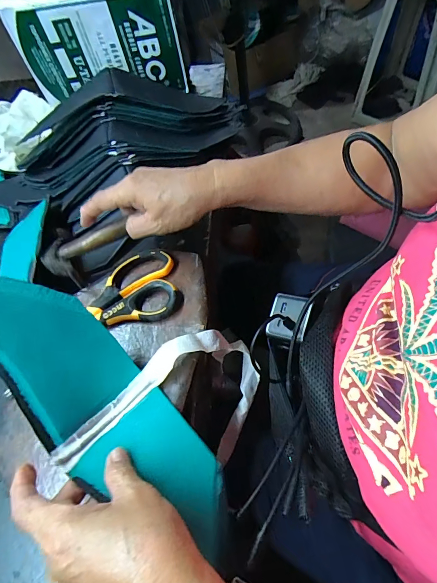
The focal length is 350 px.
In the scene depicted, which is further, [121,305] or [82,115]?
[82,115]

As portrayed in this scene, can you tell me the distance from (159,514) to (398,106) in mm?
1849

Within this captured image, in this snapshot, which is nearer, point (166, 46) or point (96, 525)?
point (96, 525)

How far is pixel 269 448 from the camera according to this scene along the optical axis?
0.37 metres

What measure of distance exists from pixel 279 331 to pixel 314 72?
167.1cm

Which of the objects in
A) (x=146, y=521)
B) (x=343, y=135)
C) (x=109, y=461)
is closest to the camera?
(x=146, y=521)

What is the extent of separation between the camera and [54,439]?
283mm

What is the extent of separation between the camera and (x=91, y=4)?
0.49 m

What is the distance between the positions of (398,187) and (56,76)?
560 mm

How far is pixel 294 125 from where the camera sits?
1.56 m

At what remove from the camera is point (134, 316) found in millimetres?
366

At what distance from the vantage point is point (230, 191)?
0.34 meters

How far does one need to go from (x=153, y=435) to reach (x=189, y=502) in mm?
61

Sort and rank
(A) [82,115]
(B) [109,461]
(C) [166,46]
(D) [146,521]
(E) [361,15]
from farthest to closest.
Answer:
(E) [361,15] > (C) [166,46] > (A) [82,115] > (B) [109,461] > (D) [146,521]

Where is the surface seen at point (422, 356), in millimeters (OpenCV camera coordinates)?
(120, 38, 195)

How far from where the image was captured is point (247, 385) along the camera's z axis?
14.92 inches

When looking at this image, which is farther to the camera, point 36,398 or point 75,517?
point 36,398

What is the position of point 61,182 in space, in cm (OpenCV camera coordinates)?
(-20.0, -14.0, 47.2)

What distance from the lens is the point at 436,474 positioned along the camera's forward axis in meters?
0.17

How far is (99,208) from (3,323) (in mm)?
147

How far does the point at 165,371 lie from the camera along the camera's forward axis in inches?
12.76

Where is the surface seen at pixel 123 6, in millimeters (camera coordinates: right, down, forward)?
(-124, -380, 489)

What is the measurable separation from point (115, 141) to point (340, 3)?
1.55 metres
